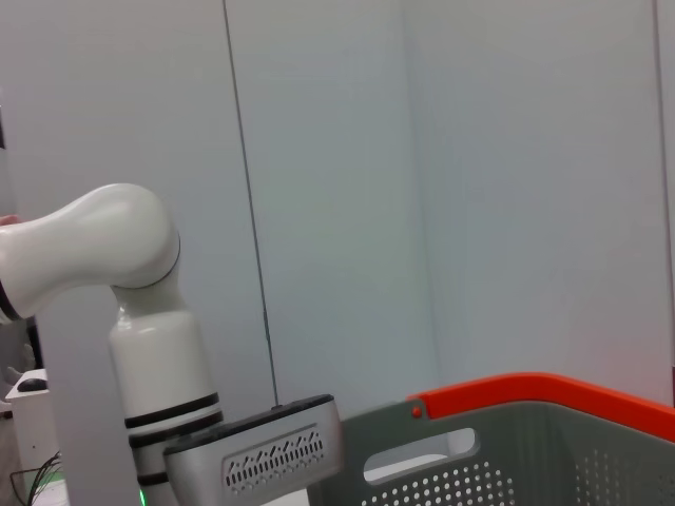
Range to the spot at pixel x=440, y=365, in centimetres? 88.2 centimetres
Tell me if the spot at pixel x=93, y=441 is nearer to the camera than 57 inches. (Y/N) Y
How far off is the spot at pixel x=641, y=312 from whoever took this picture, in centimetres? 52.4 centimetres
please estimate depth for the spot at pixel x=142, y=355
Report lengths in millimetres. 458 millimetres
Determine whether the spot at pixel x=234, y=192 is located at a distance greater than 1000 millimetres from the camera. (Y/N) N
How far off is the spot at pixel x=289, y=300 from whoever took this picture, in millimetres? 821 millimetres
